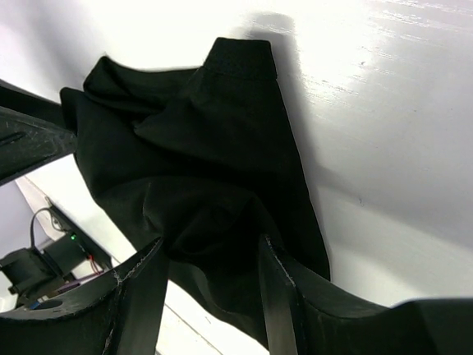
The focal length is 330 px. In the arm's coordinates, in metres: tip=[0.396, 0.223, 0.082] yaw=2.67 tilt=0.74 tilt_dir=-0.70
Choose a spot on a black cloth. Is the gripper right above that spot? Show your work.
Black cloth: pixel (187, 158)
Spot straight below the gripper: (233, 224)
Offset right in the picture ≈ -0.041 m
Offset up in the picture ≈ 0.015 m
Picture right, in the arm's axes = (cos(yaw), sin(yaw)) = (cos(2.67), sin(2.67)) = (-0.891, 0.454)
Picture up, in the arm's axes = (-sin(yaw), cos(yaw)) = (-0.454, -0.891)
Move = offset right × picture right + offset up × picture up = -0.041 × (-0.891, 0.454) + 0.015 × (-0.454, -0.891) = (0.030, -0.032) m
Goal = tip + move = (0.396, 0.223) + (0.030, -0.032) = (0.426, 0.191) m
Distance to move = √(0.030² + (-0.032)²) = 0.044 m
Lined up (within 0.02 m)? 0.044 ≥ 0.02, so no
